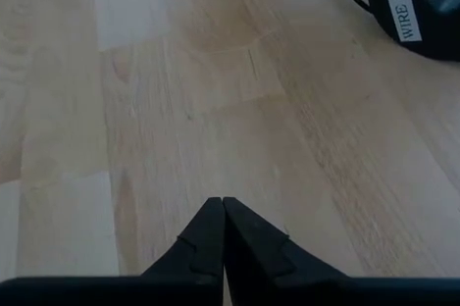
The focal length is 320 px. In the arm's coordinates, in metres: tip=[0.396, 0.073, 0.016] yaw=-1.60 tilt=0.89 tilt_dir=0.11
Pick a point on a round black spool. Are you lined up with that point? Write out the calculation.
Round black spool: pixel (438, 23)
Where the gripper would land if lowered straight down: (227, 227)
Gap right in the image ≈ 0.096 m
Gap up in the image ≈ 0.080 m
Image right, in the arm's axes = (cos(yaw), sin(yaw)) = (cos(-1.60), sin(-1.60)) = (-0.029, -1.000)
Image up, in the arm's axes = (-sin(yaw), cos(yaw)) = (1.000, -0.029)
Move = gap right × image right + gap up × image up = 0.096 × (-0.029, -1.000) + 0.080 × (1.000, -0.029) = (0.077, -0.098) m
Target = tip + move = (0.396, 0.073) + (0.077, -0.098) = (0.473, -0.025) m
Distance to move = √(0.077² + (-0.098)²) = 0.125 m
Lined up (within 0.02 m)? 0.125 ≥ 0.02, so no
